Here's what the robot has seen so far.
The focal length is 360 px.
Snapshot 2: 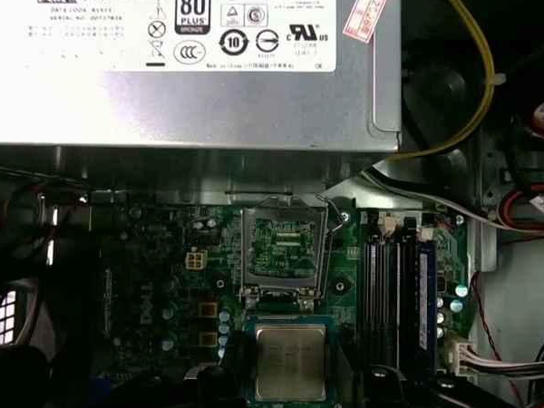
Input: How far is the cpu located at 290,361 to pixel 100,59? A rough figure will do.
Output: Just about 5 in.
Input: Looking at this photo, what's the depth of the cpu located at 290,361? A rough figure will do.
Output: 6 in.
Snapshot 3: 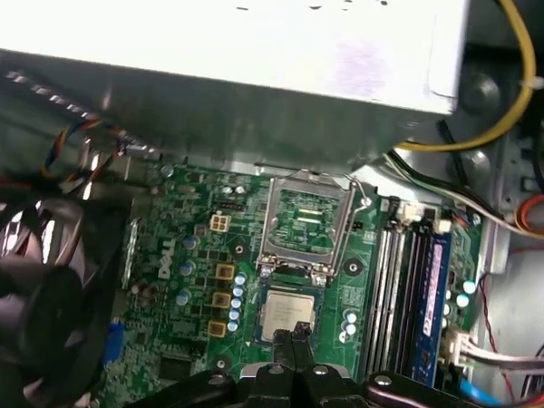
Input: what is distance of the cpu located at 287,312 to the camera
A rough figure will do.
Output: Maybe 9 in.
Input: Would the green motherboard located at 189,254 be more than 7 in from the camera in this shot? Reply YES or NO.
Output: YES.
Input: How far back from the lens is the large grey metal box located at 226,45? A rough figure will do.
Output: 4 in or so.
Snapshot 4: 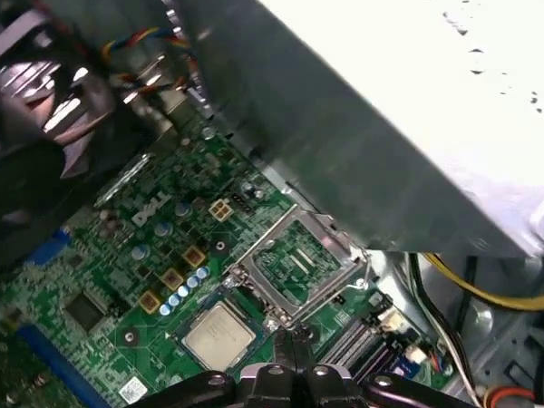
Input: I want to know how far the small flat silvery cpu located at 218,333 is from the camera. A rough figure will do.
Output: The depth is 8 in.
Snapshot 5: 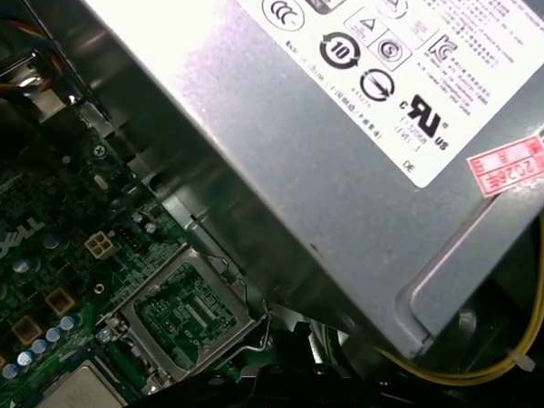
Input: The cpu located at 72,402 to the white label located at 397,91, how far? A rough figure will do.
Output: Best guess: 7 in.
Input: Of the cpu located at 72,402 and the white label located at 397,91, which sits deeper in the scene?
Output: It's the cpu.
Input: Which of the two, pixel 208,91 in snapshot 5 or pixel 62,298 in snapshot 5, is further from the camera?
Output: It's pixel 62,298 in snapshot 5.
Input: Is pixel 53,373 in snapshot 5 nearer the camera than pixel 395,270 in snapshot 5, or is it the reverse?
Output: Pixel 395,270 in snapshot 5 is nearer the lens.
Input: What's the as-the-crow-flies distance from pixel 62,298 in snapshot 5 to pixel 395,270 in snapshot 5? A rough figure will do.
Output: Straight line: 7 in.
